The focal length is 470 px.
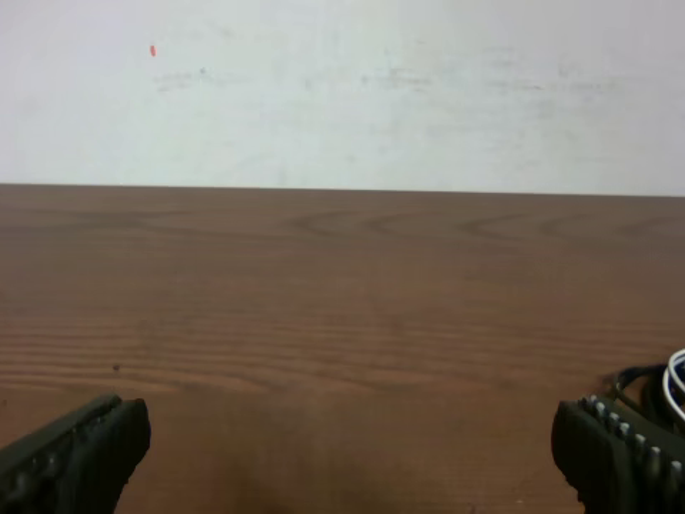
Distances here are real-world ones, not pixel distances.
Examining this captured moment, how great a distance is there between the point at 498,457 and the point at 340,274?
218mm

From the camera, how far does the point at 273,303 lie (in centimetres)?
40.2

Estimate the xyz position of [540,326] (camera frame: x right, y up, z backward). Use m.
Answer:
(0.166, -0.058, -0.384)

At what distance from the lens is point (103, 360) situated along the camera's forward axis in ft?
1.112

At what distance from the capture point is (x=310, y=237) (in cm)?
50.4

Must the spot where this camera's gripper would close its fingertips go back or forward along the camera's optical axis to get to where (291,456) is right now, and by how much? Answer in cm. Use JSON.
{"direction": "forward", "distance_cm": 17.8}

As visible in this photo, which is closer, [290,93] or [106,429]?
[106,429]

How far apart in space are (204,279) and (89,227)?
18.0 centimetres

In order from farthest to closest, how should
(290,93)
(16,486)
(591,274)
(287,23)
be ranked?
(290,93) → (287,23) → (591,274) → (16,486)

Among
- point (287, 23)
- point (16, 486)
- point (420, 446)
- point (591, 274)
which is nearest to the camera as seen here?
point (16, 486)

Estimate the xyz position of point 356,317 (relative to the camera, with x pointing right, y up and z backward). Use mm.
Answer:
(12, -50, -386)

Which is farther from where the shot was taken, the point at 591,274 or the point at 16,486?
the point at 591,274

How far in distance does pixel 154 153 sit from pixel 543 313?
1.608 feet

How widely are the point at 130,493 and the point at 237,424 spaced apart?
6.7 cm

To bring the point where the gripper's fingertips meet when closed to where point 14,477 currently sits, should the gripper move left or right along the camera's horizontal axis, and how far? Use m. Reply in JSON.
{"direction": "left", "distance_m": 0.048}

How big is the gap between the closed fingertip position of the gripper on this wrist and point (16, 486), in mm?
56

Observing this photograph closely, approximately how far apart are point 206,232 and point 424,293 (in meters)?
0.247

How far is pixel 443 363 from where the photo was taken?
344mm

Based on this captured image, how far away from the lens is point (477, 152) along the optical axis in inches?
22.96

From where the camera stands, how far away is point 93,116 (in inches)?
22.50

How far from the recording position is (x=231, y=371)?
33.0cm

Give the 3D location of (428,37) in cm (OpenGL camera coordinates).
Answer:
(9.8, 24.7, -51.9)

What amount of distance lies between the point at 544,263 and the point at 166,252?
385 millimetres

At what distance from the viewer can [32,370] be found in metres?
0.330

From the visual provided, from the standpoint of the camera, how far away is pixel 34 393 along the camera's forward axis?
31.2 centimetres

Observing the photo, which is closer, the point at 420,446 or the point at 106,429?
the point at 106,429

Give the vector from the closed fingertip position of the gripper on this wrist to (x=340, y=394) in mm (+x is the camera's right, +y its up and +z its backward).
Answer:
(-3, -60, -220)
